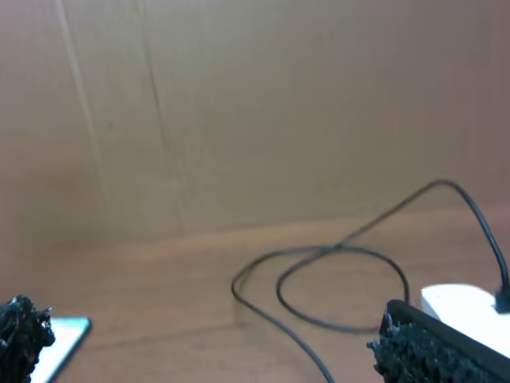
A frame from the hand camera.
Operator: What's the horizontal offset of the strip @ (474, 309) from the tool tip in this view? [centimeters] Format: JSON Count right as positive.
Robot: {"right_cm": 22.1}
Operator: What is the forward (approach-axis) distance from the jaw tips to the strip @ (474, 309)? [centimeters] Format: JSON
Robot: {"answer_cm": 15.4}
